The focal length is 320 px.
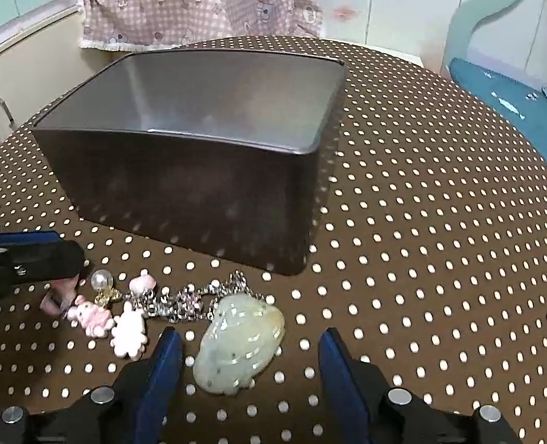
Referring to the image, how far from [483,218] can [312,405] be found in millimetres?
154

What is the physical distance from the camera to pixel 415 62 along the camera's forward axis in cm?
119.8

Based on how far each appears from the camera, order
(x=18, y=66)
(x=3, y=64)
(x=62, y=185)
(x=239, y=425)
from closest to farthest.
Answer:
(x=239, y=425) → (x=62, y=185) → (x=3, y=64) → (x=18, y=66)

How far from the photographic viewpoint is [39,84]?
72.2 cm

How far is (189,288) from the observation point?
144 millimetres

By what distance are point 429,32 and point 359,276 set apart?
1.526 meters

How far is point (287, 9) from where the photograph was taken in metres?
1.041

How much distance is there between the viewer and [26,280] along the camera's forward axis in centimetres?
10.8

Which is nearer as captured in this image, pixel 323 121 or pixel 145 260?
pixel 323 121

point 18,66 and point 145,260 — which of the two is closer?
point 145,260

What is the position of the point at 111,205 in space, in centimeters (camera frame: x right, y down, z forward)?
(-8.3, -1.0, 15.1)

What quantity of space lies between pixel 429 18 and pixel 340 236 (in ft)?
4.926

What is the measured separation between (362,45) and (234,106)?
143.9 cm

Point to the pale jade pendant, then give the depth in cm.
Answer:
[240,350], 11.4 cm

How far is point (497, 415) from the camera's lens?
0.056 meters

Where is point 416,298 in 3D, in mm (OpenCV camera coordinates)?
(68, 35, 139)

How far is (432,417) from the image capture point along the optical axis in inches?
2.37

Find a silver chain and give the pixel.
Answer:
(193, 303)

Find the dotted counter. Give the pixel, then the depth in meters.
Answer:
(433,207), 0.178 meters

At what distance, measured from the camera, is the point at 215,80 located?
0.185 metres
